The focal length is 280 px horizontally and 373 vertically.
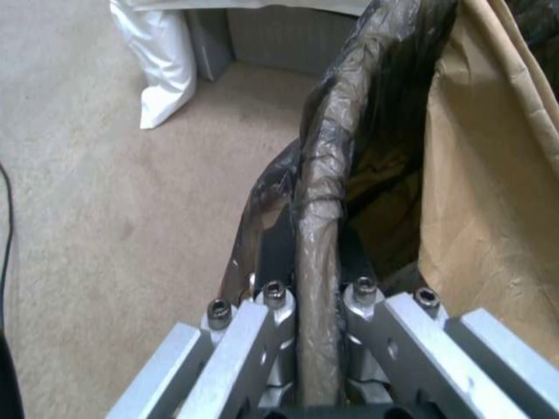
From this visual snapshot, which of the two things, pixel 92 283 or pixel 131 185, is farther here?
pixel 131 185

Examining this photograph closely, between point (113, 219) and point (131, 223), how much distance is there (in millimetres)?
45

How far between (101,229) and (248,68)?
49.0 centimetres

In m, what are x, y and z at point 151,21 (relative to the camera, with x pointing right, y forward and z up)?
(-0.292, 0.644, 0.327)

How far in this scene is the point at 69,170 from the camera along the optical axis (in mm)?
685

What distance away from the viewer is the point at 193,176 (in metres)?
0.659

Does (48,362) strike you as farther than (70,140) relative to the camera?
No

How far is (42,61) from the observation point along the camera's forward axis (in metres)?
0.894

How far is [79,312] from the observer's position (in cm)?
53.0

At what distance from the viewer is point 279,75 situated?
0.793 m

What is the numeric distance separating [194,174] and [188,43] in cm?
25.5

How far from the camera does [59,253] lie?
1.923 ft

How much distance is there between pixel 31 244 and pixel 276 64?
65.8cm

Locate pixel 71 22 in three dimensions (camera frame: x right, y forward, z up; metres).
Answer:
(-0.730, 0.991, 0.503)

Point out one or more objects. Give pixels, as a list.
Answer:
- brown paper (495, 192)

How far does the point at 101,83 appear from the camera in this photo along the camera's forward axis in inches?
32.64

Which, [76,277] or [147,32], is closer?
[76,277]

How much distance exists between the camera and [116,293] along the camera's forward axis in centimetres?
54.3
